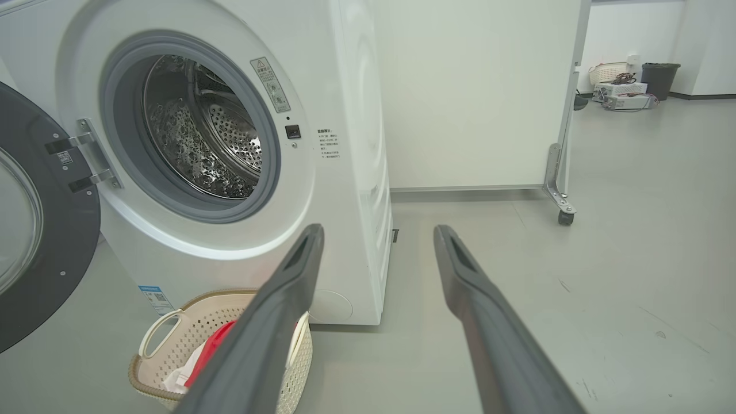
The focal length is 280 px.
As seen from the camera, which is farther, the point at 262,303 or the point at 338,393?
the point at 338,393

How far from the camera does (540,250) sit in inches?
33.54

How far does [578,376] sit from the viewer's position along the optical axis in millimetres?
517

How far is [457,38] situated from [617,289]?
0.847 meters

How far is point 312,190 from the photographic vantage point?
0.486 metres

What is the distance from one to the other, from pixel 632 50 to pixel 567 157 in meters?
2.751

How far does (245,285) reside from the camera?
2.074 feet

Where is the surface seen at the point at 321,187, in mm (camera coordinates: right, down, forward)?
(-75, -68, 482)

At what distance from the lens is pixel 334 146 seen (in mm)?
444

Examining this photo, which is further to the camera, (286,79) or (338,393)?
(338,393)

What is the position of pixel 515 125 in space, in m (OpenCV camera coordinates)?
(0.526, -0.354, 0.970)

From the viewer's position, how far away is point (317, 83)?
401 mm

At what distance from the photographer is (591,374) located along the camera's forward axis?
1.699 feet

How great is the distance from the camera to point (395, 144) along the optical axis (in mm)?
1066

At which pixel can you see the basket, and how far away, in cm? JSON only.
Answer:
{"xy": [167, 350], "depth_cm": 54.9}

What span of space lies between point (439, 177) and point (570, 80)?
0.518 metres

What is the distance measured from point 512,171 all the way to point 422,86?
1.507 ft

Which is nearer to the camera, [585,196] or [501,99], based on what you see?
[501,99]
